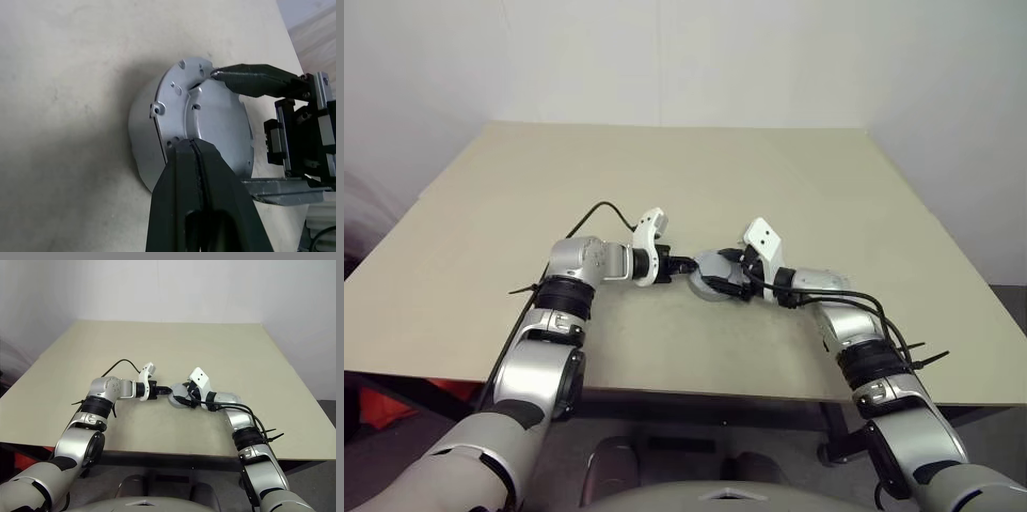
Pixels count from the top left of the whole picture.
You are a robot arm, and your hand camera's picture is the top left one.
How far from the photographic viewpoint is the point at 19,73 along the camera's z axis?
0.10 metres

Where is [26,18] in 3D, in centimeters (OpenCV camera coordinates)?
(-7.5, -5.8, 10.7)

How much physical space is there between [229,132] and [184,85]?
0.04 meters

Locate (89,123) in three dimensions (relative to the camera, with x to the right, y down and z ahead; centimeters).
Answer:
(-4.5, -0.2, 11.7)

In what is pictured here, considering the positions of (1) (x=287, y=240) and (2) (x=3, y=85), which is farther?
(1) (x=287, y=240)

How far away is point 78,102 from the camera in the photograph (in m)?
0.12

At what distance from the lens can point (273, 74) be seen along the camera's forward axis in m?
0.14

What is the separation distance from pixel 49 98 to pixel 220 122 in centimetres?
9.6

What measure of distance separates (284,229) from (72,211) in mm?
225

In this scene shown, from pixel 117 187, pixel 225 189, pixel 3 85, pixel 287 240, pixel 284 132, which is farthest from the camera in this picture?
pixel 287 240

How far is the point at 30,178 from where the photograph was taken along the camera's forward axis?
9.2 cm

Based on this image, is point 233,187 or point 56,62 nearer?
point 233,187

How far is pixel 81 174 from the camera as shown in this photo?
0.354 ft

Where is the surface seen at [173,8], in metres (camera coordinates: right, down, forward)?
(0.004, -0.116, 0.198)

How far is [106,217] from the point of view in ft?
0.36

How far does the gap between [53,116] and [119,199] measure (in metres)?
0.06

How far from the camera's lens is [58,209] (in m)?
0.10

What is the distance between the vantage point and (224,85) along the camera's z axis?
14.0 centimetres

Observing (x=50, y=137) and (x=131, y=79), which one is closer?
(x=50, y=137)

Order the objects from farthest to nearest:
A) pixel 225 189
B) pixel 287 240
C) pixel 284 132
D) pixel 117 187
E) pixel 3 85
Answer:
1. pixel 287 240
2. pixel 284 132
3. pixel 117 187
4. pixel 3 85
5. pixel 225 189

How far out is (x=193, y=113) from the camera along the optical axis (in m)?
0.11

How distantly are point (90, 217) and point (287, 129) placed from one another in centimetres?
14.6

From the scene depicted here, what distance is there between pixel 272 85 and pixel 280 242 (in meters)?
0.17
